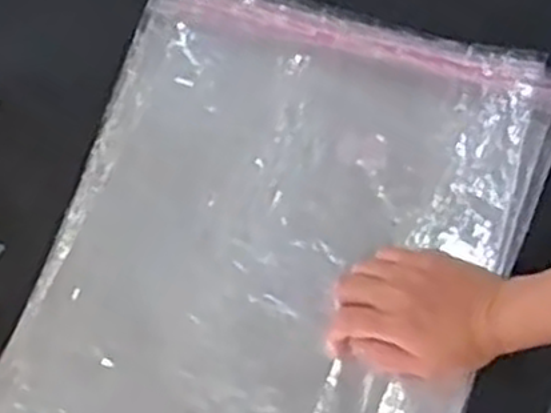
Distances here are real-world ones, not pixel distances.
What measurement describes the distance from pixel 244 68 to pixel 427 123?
0.14 meters

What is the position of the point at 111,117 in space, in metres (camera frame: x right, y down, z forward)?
(-0.119, -0.065, 0.723)

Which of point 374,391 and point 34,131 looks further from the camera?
point 34,131

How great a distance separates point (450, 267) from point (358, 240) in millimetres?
72

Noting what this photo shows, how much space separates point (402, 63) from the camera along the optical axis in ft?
2.34

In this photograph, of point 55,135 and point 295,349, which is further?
point 55,135

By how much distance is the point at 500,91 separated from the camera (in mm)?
680

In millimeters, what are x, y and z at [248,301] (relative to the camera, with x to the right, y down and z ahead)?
(-18, 66, 670)

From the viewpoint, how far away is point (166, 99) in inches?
28.08

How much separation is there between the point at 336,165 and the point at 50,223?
8.68 inches

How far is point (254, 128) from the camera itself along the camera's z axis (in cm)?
70.8

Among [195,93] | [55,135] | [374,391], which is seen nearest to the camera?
[374,391]

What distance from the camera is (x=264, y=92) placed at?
715 mm

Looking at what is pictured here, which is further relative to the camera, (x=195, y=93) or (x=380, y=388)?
(x=195, y=93)

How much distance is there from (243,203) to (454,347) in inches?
7.28

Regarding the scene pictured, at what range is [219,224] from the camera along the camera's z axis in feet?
2.25

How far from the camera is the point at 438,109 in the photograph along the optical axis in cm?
69.3

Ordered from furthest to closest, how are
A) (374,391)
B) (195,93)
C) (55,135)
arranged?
(55,135) → (195,93) → (374,391)

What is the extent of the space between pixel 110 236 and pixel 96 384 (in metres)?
0.10

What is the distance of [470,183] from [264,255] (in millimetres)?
155

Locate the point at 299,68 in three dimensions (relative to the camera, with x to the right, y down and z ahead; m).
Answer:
(0.019, -0.103, 0.718)

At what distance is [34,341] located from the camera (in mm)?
654

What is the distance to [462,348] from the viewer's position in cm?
61.4
